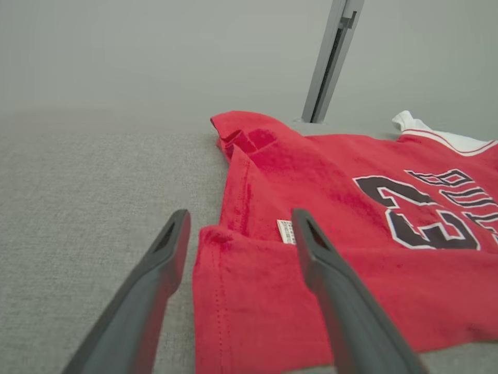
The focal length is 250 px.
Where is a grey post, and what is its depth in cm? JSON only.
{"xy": [331, 57], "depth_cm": 64.5}
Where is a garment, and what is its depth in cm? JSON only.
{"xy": [419, 201], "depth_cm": 23.7}
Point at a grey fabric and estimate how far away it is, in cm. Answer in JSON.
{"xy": [50, 196], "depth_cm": 20.1}
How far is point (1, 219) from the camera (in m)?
0.18
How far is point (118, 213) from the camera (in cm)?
19.3
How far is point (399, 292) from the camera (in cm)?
15.8
